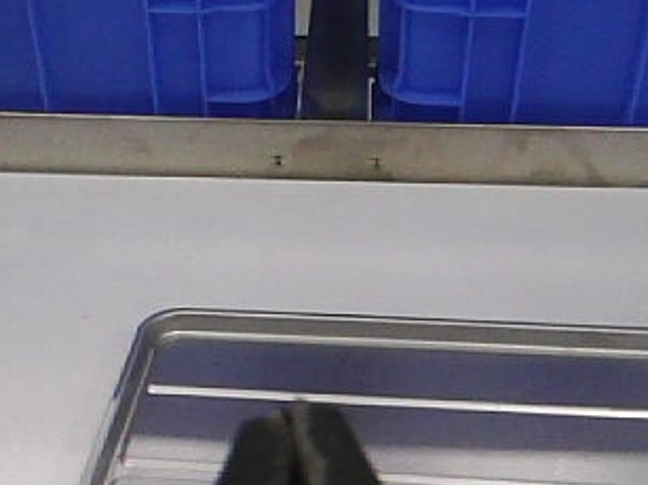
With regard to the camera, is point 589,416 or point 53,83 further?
point 53,83

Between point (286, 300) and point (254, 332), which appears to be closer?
point (254, 332)

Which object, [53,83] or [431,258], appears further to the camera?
[53,83]

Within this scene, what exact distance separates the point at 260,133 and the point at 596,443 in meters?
0.257

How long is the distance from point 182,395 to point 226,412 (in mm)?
21

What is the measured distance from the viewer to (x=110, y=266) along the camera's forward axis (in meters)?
0.496

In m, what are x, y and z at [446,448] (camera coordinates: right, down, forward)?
(0.045, 0.075, 0.382)

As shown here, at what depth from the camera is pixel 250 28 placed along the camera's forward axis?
0.535 m

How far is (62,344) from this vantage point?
1.445 ft

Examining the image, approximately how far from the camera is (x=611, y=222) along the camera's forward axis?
0.535m

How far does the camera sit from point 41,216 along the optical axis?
0.539 meters

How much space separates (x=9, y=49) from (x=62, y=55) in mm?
28

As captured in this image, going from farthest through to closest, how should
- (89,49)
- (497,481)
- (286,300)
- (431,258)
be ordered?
(89,49), (431,258), (286,300), (497,481)

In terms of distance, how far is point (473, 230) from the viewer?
52.8 centimetres

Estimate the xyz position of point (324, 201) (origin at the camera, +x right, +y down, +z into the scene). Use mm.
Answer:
(0, -22, 555)

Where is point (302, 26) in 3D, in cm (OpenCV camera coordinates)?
(-1.3, -13.7, 64.9)

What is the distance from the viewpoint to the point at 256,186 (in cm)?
56.9

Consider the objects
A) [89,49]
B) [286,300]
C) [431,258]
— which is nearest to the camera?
[286,300]

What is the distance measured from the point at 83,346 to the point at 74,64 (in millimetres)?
184

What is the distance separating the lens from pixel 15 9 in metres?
0.535

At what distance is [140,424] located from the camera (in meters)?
0.391

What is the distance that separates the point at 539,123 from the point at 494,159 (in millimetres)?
30

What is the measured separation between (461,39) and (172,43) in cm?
15.1
